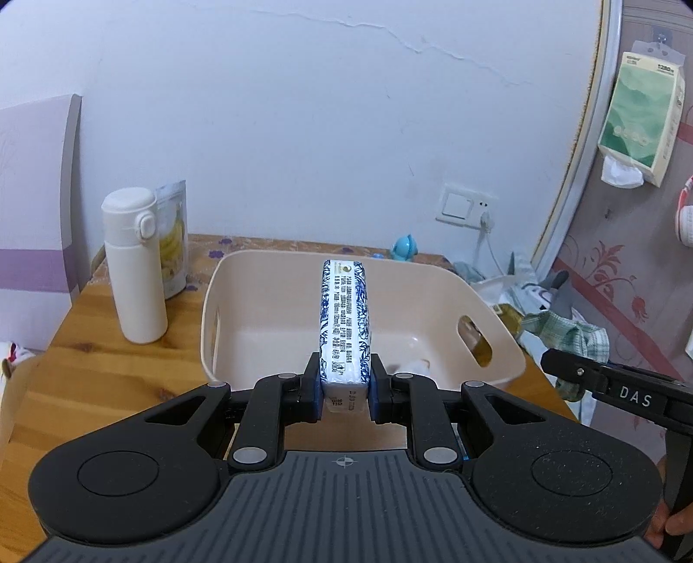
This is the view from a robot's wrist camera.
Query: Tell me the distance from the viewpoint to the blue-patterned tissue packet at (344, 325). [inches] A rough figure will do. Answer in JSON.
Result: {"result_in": 5}
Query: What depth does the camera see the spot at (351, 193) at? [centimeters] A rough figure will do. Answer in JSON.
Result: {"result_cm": 63}
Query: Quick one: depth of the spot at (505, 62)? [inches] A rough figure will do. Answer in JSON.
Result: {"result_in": 21}
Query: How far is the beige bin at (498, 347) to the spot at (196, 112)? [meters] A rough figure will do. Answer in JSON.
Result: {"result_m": 0.59}
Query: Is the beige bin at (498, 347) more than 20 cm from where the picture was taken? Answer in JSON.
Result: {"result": true}
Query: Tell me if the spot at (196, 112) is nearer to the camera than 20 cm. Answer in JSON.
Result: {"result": false}
